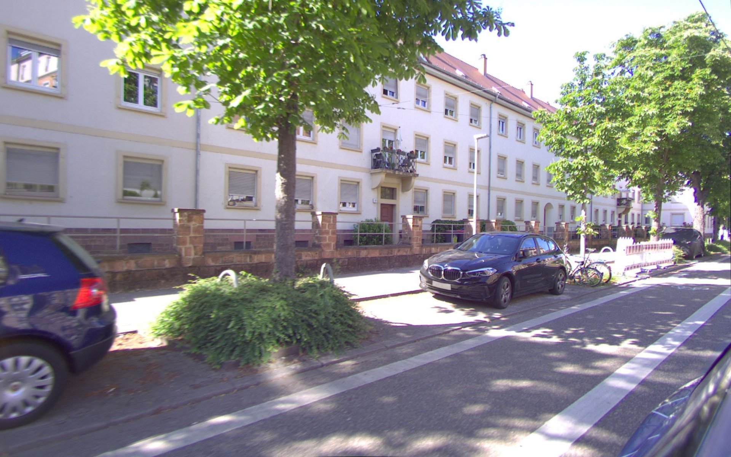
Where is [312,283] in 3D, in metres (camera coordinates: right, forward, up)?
(-1.08, 8.55, -1.29)

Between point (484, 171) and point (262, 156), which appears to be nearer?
point (262, 156)

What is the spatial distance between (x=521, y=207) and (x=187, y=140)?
81.7 ft

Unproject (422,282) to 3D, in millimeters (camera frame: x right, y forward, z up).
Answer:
(1317, 8106, -1204)

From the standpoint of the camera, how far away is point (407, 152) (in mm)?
20497

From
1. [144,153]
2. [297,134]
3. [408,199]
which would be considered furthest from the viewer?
[408,199]

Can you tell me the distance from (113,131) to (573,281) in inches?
583

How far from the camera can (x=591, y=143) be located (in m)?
11.5

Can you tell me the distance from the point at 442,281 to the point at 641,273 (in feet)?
32.7

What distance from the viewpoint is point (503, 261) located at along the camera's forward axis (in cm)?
739

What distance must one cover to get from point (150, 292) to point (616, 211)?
50.6 meters

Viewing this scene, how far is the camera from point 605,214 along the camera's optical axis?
41788mm

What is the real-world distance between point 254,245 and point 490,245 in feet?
33.2

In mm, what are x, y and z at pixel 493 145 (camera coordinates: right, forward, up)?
(9497, 26905, 5393)

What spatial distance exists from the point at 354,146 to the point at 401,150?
2.47 metres

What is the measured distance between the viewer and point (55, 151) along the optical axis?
1139 centimetres

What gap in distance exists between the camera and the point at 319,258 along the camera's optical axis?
10.2m

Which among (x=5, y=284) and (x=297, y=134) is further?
(x=297, y=134)

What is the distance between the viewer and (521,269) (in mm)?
7557

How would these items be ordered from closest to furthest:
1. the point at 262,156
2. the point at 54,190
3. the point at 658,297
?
the point at 658,297 < the point at 54,190 < the point at 262,156

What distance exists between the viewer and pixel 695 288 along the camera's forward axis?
32.5 ft

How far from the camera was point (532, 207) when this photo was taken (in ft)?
101

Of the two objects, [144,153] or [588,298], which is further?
[144,153]
